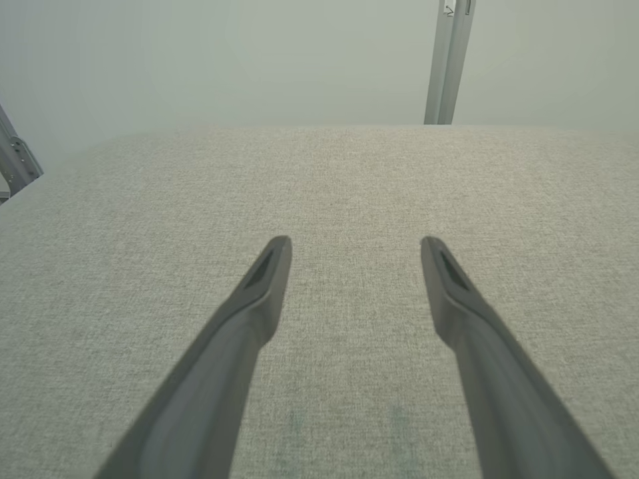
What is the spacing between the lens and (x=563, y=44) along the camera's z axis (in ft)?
1.742

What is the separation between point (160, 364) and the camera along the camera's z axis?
0.174 meters

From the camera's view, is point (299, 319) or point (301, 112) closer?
point (299, 319)

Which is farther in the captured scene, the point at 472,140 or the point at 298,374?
the point at 472,140

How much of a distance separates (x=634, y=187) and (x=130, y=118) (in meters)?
0.800

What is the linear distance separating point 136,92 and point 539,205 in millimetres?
694

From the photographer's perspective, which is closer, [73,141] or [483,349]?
[483,349]

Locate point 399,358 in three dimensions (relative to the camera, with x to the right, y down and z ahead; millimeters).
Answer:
(41, 62, 166)

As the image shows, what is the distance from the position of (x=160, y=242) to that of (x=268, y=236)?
0.077m

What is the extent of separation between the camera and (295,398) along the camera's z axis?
158 millimetres

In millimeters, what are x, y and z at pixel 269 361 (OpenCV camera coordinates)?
(-25, 62, 171)

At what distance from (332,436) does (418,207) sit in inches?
6.76

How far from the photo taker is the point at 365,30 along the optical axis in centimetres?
53.8

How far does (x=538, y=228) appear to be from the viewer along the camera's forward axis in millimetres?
227

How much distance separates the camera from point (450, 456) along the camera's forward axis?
13.6 centimetres

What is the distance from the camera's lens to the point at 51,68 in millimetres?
608

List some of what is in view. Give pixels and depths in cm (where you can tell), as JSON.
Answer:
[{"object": "metal post", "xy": [448, 63]}, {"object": "pale wall", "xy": [219, 60], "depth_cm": 58.2}]

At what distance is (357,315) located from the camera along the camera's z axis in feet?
0.610
